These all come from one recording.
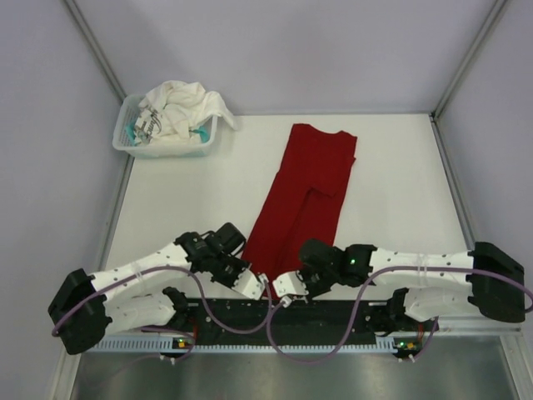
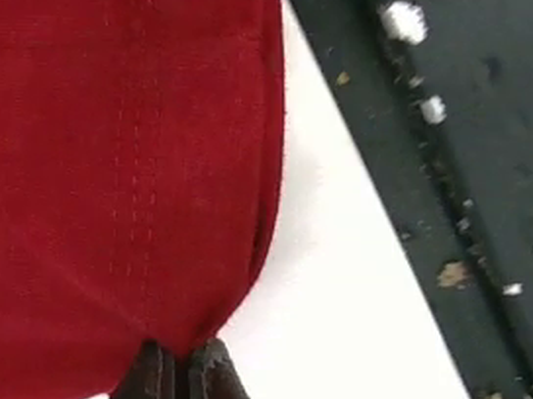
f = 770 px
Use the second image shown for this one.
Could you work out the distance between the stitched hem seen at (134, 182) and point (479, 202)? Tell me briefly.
approx 0.072m
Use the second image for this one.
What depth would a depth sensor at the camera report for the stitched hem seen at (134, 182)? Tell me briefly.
0.152m, roughly.
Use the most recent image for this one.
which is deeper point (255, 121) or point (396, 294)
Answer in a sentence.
Point (396, 294) lies farther out.
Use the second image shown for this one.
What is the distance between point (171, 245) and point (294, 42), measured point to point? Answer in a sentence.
I get 0.047m.
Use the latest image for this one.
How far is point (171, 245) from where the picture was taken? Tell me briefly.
0.154m, roughly.
